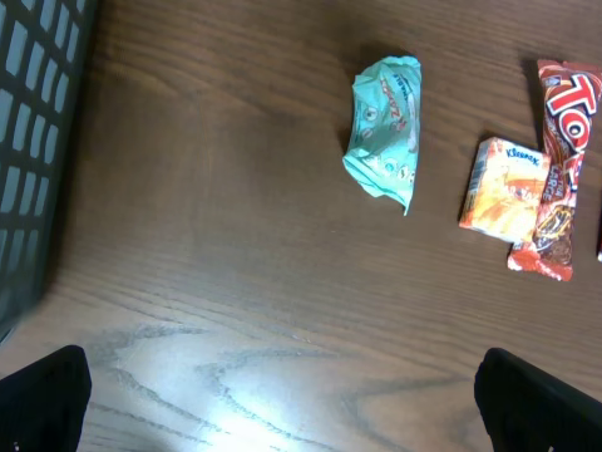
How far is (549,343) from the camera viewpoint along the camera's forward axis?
1.175 ft

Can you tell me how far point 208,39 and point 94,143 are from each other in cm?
12.7

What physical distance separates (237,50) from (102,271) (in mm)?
211

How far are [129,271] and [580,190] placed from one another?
39.0 cm

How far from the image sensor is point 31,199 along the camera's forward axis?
251 millimetres

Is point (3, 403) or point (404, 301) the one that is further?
point (404, 301)

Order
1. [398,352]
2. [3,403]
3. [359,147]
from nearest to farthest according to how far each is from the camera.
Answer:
[3,403] < [359,147] < [398,352]

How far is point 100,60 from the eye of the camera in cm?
32.1

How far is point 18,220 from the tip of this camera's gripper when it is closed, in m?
0.222

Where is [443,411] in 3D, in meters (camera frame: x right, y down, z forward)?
(0.118, 0.155, 0.345)

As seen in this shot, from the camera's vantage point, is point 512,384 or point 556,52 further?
point 556,52

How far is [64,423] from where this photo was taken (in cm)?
8.7

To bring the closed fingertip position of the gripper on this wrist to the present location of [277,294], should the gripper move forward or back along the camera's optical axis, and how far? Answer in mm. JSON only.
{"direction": "forward", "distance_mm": 237}

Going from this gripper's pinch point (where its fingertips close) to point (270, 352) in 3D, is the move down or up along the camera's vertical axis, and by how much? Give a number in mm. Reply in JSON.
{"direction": "down", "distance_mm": 68}

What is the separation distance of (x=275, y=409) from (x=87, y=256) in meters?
0.195

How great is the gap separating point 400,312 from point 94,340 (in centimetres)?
24.9

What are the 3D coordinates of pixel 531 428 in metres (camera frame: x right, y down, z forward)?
(0.043, 0.038, 0.079)

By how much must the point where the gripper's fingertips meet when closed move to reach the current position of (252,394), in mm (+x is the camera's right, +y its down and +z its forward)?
(-34, 102, 231)

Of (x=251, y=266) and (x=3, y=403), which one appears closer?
(x=3, y=403)

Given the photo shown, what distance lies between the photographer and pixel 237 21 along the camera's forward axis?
1.104ft

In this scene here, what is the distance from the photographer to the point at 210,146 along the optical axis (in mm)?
330

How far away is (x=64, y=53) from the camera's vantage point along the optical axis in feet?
0.856

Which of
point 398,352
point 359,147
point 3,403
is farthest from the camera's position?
point 398,352

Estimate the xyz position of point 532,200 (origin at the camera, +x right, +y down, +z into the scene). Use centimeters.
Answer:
(18.1, -2.0, 32.7)

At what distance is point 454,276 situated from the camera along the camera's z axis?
0.351 meters

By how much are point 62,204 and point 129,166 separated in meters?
0.061

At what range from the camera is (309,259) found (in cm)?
33.6
